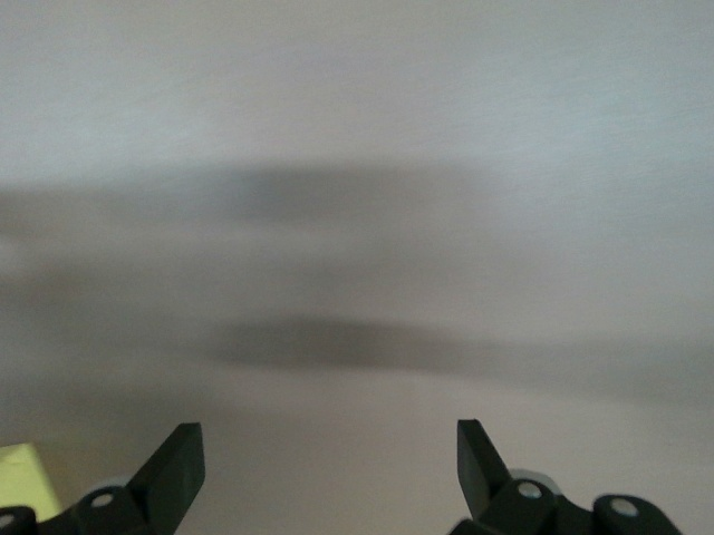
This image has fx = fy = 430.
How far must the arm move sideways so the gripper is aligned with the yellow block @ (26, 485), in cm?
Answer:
Looks like 23.9 centimeters left.
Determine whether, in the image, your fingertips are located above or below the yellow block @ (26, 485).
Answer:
In the image, the fingertips are above the yellow block @ (26, 485).
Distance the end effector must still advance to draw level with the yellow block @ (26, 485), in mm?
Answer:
The yellow block @ (26, 485): 149 millimeters.
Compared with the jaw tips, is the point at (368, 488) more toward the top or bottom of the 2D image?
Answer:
The point at (368, 488) is nearer the bottom of the 2D image than the jaw tips.
